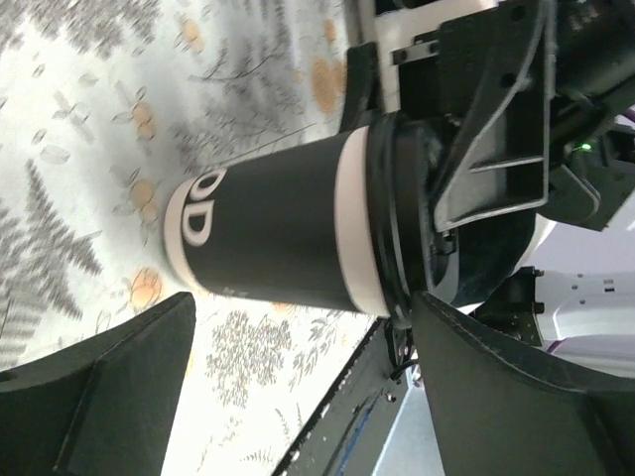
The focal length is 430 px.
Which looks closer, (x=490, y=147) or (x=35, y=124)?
(x=35, y=124)

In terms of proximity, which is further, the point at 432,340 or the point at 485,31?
the point at 485,31

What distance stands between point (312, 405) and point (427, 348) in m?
0.22

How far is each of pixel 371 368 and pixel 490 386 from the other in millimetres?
360

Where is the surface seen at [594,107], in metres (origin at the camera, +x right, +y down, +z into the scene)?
(0.179, -0.084, 0.277)

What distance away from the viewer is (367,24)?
418mm

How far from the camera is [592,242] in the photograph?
2.334 ft

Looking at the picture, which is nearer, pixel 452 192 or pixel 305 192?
pixel 305 192

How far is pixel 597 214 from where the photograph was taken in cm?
32.4

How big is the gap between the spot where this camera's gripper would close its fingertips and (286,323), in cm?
15.5

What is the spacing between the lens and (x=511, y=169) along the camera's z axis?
22.0cm

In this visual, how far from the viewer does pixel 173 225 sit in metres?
0.20

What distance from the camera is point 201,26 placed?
0.764 feet

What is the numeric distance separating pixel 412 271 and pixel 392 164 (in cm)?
3.9

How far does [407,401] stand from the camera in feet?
1.71

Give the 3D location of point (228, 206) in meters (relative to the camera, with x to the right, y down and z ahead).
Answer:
(-0.038, -0.013, 0.180)

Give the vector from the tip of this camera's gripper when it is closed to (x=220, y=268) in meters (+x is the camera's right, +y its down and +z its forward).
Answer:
(-0.038, -0.007, 0.038)

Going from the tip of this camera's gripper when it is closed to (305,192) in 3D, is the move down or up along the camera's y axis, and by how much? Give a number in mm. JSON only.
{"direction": "up", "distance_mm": 37}

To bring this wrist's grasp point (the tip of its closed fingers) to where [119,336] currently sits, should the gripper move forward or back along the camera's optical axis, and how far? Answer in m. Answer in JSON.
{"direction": "back", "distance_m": 0.051}

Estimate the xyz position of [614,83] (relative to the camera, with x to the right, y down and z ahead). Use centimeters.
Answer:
(18.3, -9.5, 26.4)

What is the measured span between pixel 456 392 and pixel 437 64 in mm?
215

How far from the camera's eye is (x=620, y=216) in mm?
321

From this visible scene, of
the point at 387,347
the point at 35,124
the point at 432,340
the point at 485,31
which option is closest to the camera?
the point at 432,340

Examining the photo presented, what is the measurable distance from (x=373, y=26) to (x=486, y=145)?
259 millimetres

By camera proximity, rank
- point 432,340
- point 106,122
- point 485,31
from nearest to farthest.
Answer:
1. point 432,340
2. point 106,122
3. point 485,31

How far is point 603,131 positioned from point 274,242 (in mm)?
252

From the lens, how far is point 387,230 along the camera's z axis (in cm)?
14.7
